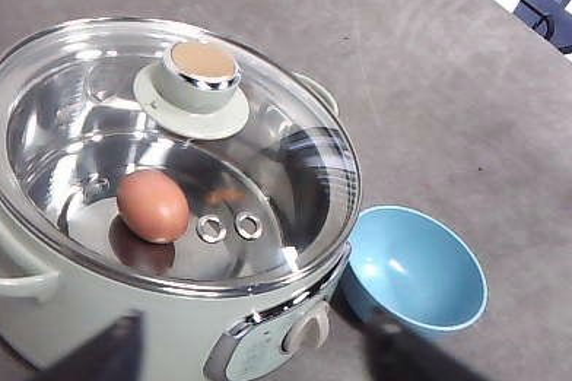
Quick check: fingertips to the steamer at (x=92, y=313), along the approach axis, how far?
Approximately 19.1 centimeters
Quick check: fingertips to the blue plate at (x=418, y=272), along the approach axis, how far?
Approximately 38.6 centimeters
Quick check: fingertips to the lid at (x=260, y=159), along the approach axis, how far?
Approximately 38.2 centimeters
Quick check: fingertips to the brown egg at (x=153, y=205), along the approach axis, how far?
Approximately 30.0 centimeters
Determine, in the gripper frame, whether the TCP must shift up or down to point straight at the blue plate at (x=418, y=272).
Down
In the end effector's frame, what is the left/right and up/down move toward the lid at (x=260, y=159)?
Right by 0.4 centimeters, then down by 8.3 centimeters
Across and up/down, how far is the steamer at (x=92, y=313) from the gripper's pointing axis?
Left by 8.6 centimeters, then down by 10.9 centimeters
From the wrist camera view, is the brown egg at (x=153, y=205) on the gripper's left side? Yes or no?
Yes
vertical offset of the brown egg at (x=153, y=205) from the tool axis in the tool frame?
Down by 9.0 centimeters
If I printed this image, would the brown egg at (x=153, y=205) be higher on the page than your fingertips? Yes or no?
Yes
